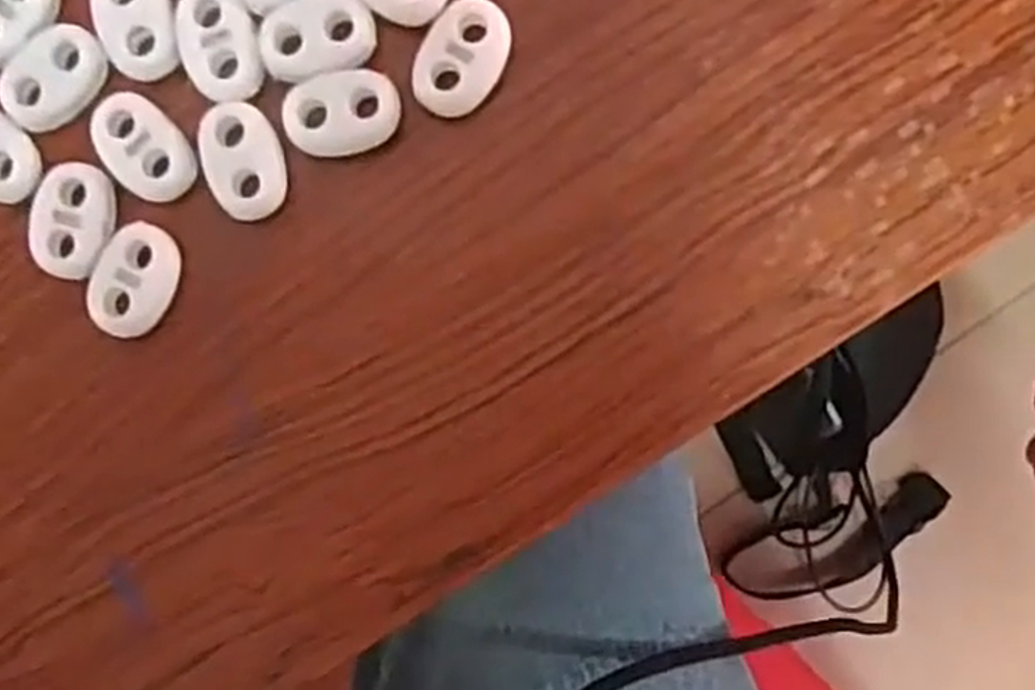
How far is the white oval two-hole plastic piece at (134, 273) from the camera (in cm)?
20.9
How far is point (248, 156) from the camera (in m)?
0.205
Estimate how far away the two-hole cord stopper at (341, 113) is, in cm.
20.3
